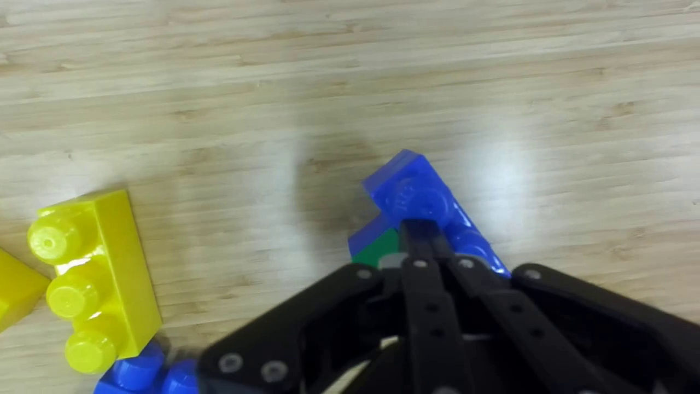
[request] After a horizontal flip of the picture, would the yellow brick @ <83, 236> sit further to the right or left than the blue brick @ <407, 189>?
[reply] Right.
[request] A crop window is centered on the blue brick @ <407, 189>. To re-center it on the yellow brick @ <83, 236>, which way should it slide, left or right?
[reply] Left.
